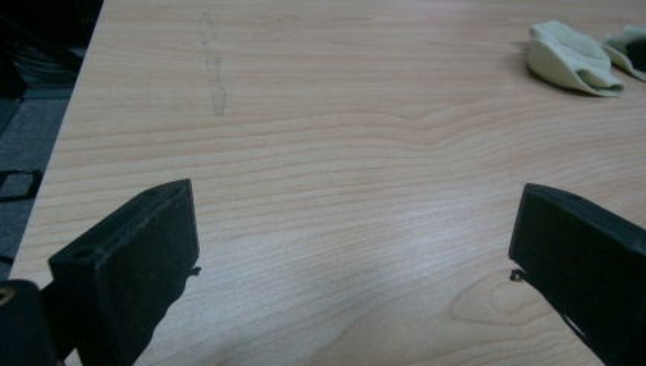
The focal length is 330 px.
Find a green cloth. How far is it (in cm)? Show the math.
Position in the image: (569, 60)
Opposite edges: (531, 41), (622, 84)
Size in the image = sqrt((622 - 531)**2 + (84 - 41)**2) = 101 px
Real size ~ 8.2 cm
Distance from the camera = focal length * real size / size in the image = 330 * 8.2 / 101 = 26.8 cm
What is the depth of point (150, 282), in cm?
6.7
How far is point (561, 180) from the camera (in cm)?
19.4
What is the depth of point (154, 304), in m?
0.069
